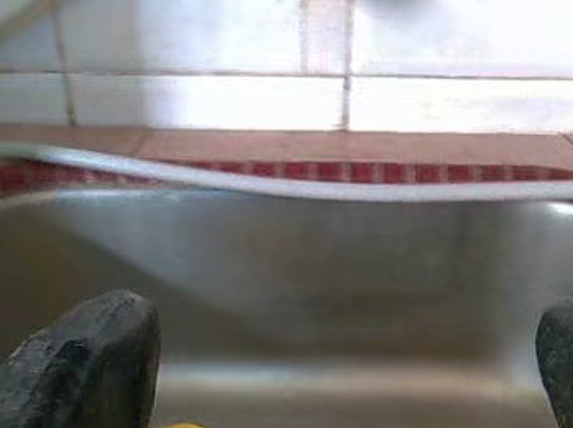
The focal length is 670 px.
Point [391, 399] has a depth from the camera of 406 mm.
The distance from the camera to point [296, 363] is 416 mm.
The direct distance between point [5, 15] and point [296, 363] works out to 286 mm.
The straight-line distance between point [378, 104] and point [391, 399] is 192 mm.
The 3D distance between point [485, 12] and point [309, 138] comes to 132 mm.
